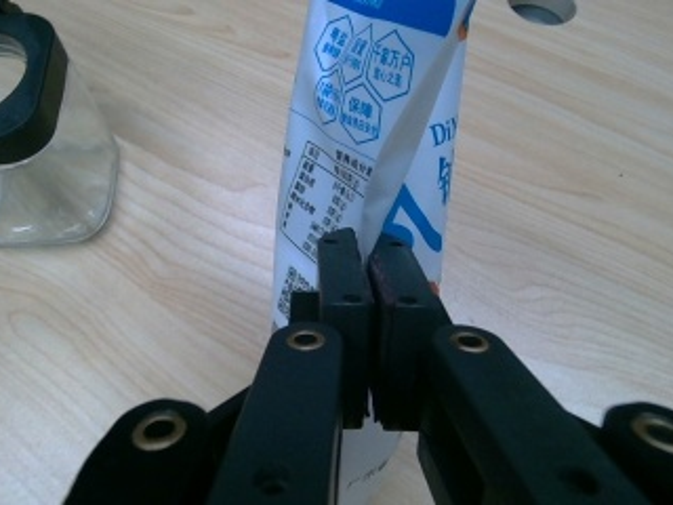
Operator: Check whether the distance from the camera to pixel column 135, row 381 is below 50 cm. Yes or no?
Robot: yes
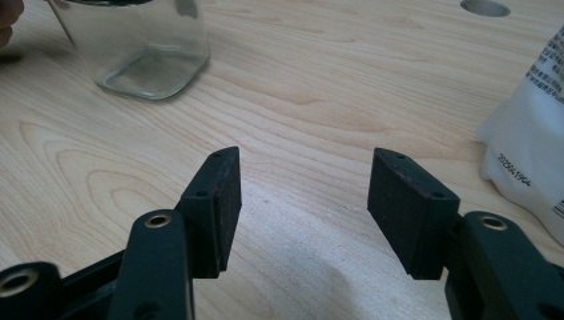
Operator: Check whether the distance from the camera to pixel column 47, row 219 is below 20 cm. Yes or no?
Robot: yes
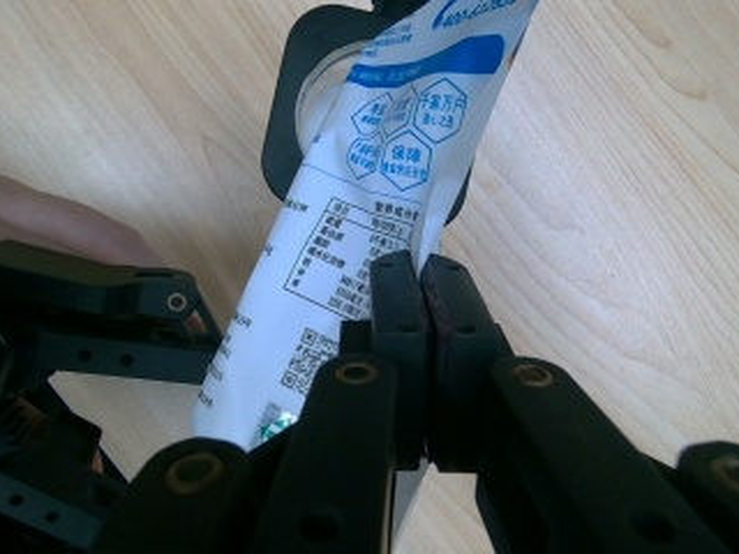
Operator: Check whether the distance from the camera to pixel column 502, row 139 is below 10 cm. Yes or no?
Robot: no
